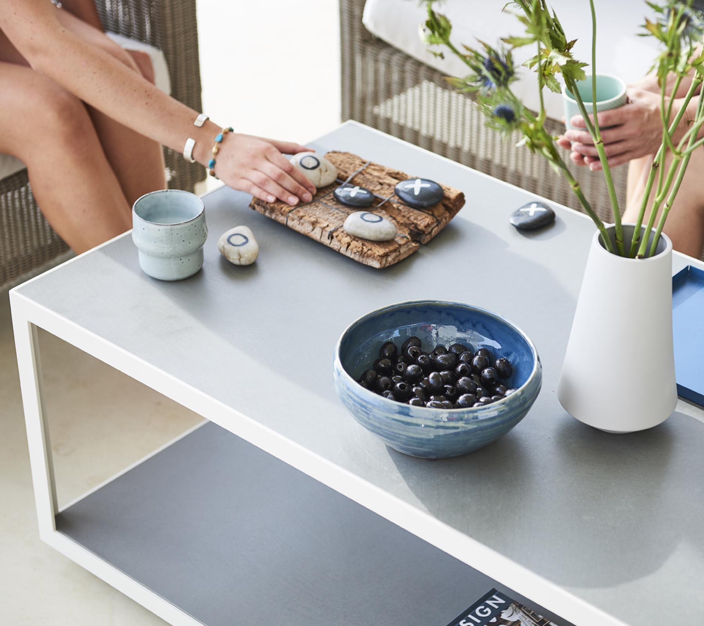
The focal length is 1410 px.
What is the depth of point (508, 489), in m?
1.37
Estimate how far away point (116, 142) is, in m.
2.14
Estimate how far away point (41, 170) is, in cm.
203.5
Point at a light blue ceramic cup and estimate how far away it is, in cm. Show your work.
Location: (169, 234)
Edge pixels: (167, 189), (172, 279)
Size in the image = √((172 - 167)² + (279 - 189)²) = 90 px
Physical size ≈ 10.4 cm
Distance = focal length × physical size / size in the image = 1410 × 10.4 / 90 = 162.9 cm
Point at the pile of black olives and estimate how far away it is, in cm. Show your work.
Location: (439, 376)
Edge pixels: (365, 372), (507, 379)
Size in the image = √((507 - 365)² + (379 - 372)²) = 142 px
Physical size ≈ 14.3 cm
Distance = focal length × physical size / size in the image = 1410 × 14.3 / 142 = 142.0 cm
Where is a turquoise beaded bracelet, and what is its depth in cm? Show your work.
Location: (215, 150)
Edge pixels: (210, 174), (225, 128)
Size in the image = √((225 - 210)² + (174 - 128)²) = 48 px
Physical size ≈ 6.3 cm
Distance = focal length × physical size / size in the image = 1410 × 6.3 / 48 = 185.1 cm
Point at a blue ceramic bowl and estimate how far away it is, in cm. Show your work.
Location: (424, 420)
Edge pixels: (334, 369), (540, 384)
Size in the image = √((540 - 334)² + (384 - 369)²) = 207 px
Physical size ≈ 20.1 cm
Distance = focal length × physical size / size in the image = 1410 × 20.1 / 207 = 136.9 cm
